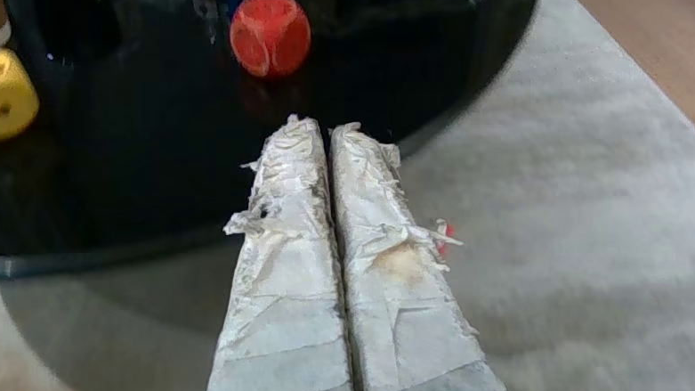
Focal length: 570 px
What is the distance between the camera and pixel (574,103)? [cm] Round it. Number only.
111
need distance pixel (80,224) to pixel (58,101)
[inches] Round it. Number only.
6
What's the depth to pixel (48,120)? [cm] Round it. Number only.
43
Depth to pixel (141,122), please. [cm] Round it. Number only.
43
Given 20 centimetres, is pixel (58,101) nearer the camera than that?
No.
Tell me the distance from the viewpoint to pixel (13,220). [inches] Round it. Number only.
14
